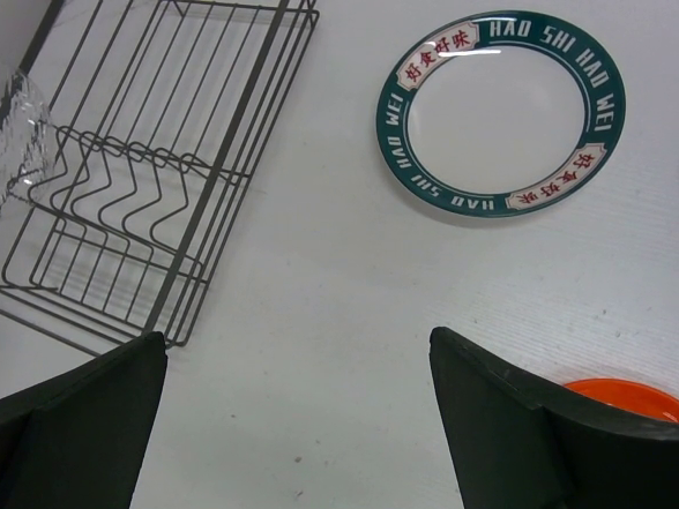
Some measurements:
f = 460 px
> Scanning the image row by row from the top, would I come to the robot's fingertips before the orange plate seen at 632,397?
Yes.
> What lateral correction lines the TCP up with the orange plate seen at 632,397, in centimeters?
23.5 centimeters to the right.
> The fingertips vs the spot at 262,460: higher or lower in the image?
Higher.
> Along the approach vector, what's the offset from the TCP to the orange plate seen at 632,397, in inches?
Approx. 2.4 inches.
